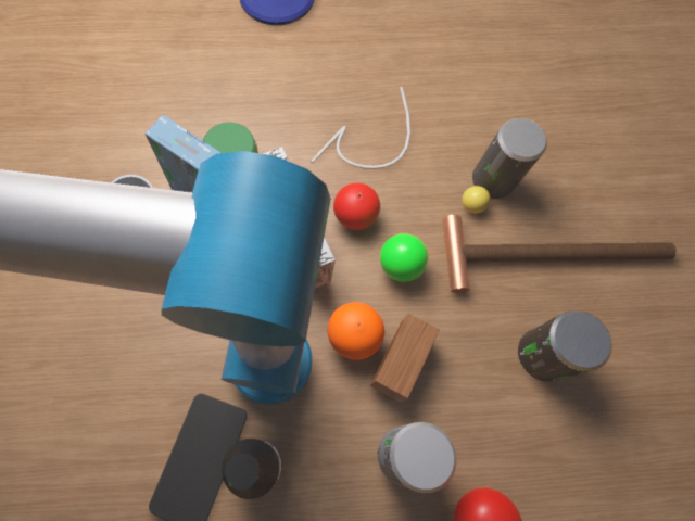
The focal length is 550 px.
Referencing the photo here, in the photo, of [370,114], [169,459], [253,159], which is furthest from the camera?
[370,114]

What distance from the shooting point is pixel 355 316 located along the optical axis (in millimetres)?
701

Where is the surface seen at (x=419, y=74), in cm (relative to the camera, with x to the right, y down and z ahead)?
(11.8, -30.8, 91.7)

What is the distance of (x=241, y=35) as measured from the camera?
914 millimetres

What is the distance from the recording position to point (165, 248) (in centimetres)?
29.7

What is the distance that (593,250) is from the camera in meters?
0.81

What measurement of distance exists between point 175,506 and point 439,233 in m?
0.52

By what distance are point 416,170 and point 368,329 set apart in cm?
28.7

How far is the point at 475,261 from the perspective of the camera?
2.621 ft

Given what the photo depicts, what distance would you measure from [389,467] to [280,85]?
0.60m

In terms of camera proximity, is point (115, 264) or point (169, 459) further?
point (169, 459)

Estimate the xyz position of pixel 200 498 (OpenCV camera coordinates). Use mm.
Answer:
(-183, 297, 668)

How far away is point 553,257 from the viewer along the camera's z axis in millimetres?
806

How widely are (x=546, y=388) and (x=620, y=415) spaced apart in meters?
0.10

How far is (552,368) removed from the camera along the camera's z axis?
0.70 meters

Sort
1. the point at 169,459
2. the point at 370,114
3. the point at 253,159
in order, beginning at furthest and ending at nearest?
the point at 370,114
the point at 169,459
the point at 253,159

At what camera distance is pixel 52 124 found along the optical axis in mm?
829

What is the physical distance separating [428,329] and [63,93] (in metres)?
0.68

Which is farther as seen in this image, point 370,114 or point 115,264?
point 370,114

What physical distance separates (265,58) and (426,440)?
0.65 metres

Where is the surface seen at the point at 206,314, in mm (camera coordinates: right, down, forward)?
(-75, 29, 285)

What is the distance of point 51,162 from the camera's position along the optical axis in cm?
80.8

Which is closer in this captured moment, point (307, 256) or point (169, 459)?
point (307, 256)
